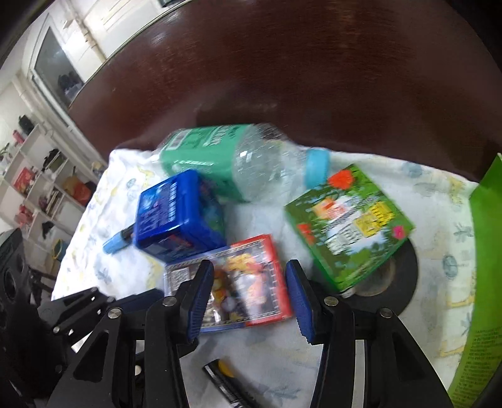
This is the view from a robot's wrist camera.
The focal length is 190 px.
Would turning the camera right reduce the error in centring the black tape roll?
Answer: yes
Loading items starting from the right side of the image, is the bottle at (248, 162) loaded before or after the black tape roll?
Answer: after
